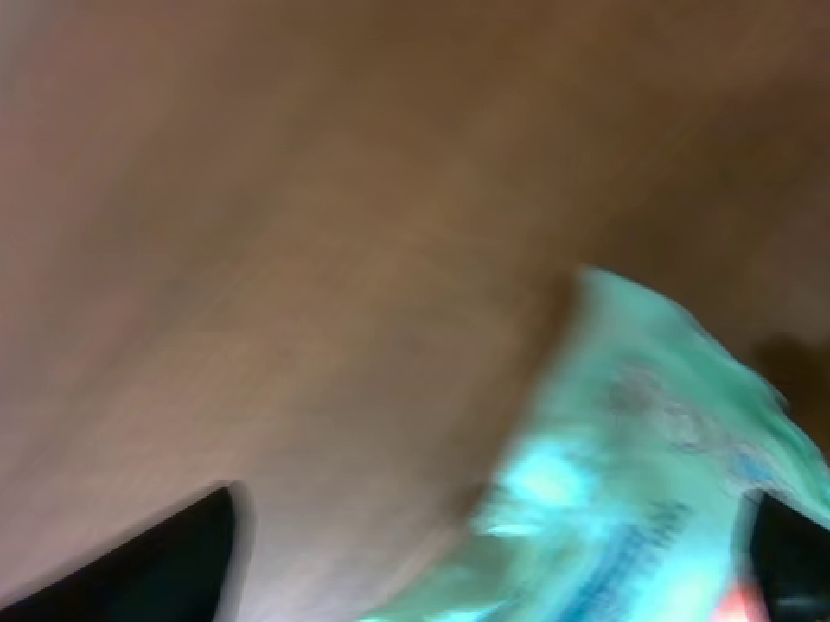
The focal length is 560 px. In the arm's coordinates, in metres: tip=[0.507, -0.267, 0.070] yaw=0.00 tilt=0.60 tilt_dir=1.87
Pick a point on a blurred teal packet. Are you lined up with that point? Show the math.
Blurred teal packet: pixel (654, 451)
Spot straight below the gripper: (542, 460)
Gap right in the picture ~ 0.033 m
Gap up in the picture ~ 0.003 m
Picture right, in the arm's axes = (cos(yaw), sin(yaw)) = (cos(0.00), sin(0.00)) = (1.000, 0.000)
Picture up, in the arm's axes = (-sin(yaw), cos(yaw)) = (0.000, 1.000)
Move = gap right * picture right + gap up * picture up = 0.033 * (1.000, 0.000) + 0.003 * (0.000, 1.000) = (0.033, 0.003) m
New position = tip + move = (0.507, -0.267) + (0.033, 0.003) = (0.540, -0.264) m
Length of the move = sqrt(0.033**2 + 0.003**2) = 0.033 m
Lined up (within 0.02 m)? 0.033 >= 0.02, so no
